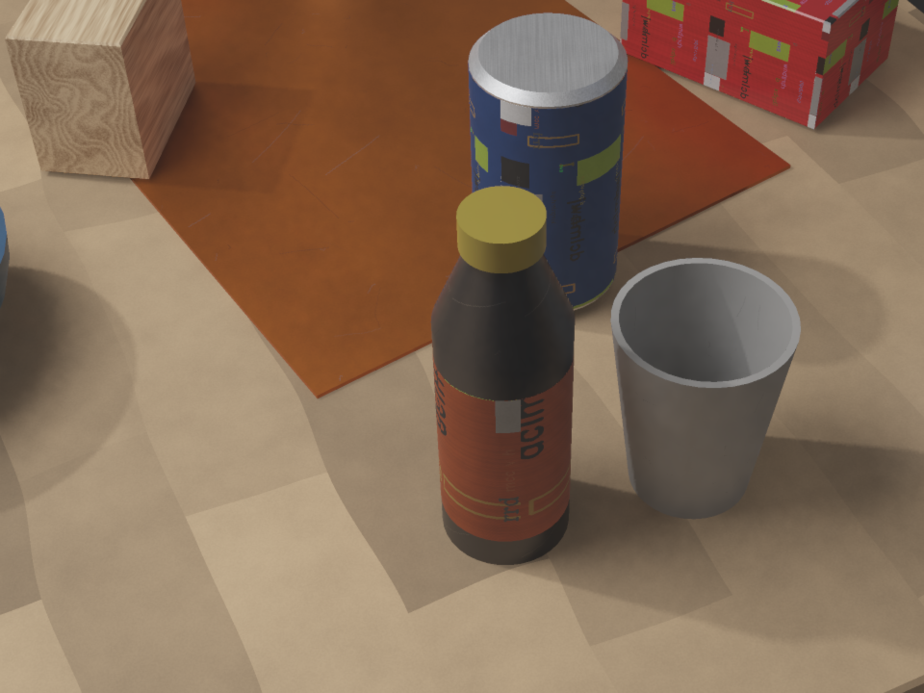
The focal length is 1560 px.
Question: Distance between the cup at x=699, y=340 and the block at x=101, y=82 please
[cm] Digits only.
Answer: 31.9

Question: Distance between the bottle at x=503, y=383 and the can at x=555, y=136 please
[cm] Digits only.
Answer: 13.8

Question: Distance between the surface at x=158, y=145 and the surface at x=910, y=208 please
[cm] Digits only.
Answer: 37.6

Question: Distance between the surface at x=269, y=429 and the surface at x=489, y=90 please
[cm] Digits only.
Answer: 17.1

